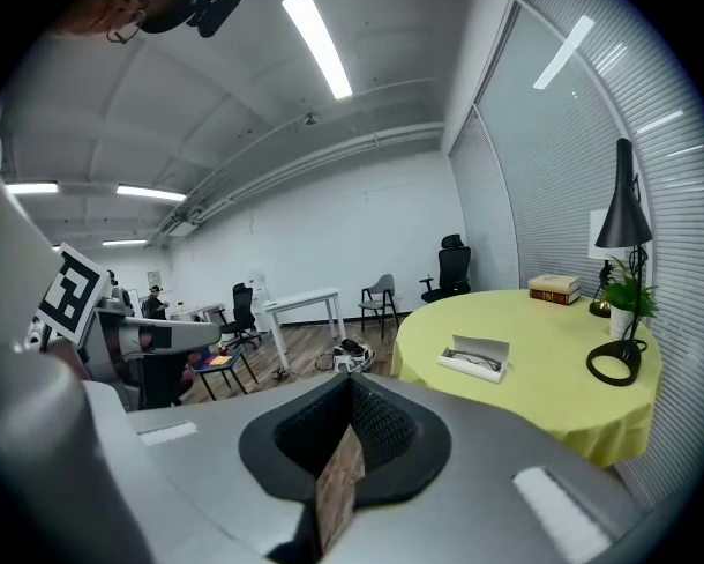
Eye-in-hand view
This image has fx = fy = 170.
Input: Depth to the case @ (x=476, y=361), please. Measure in feet. Number only.
Output: 1.2
Input: What depth does the camera see the spot at pixel (x=216, y=213) at? Measure in feet. Number only.
Output: 10.9
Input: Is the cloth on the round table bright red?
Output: No, it's yellow-green.
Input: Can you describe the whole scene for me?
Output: A gripper with dark, textured fingers is in the foreground of a white-walled room with a wooden floor and strip lights on the ceiling. To the right, a round table with a yellow-green cloth holds a black lamp, a potted plant, a small stack of books and an open white box with glasses in it. Farther back there are office chairs, a white table and people on the left.
Input: How distant is the case @ (x=476, y=361) from the spot at pixel (x=407, y=310)? Measure in feet. Number only.
Output: 8.3
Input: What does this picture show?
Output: It shows a wide-angle view past a gripper into an office-like room with chairs, a white table and a round cloth-covered table.
